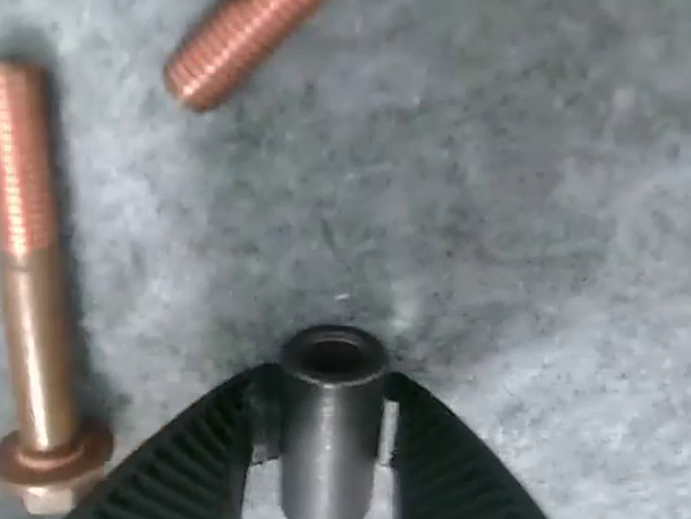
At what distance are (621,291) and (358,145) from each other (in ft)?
0.176

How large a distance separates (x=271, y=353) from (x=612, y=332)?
63 millimetres

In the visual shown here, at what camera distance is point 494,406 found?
0.402 feet

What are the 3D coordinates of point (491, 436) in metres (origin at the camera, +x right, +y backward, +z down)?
(0.029, -0.126, 0.035)

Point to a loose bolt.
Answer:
(28,267)

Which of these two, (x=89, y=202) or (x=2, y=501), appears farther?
(x=2, y=501)

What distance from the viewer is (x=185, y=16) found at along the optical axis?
3.63 inches

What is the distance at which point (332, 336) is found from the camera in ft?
0.369

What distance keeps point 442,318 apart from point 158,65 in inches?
2.45

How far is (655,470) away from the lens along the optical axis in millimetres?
131

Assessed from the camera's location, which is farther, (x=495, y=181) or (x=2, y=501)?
(x=2, y=501)

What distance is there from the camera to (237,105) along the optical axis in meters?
0.097

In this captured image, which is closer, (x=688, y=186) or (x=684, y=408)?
(x=688, y=186)

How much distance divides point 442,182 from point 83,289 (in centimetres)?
6.3

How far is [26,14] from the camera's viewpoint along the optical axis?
0.301 feet

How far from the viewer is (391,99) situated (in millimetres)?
97

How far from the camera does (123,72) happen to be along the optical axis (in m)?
0.095

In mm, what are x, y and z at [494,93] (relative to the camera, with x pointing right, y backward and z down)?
(23, -97, -25)

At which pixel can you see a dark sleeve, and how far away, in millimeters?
(334, 457), 102 millimeters
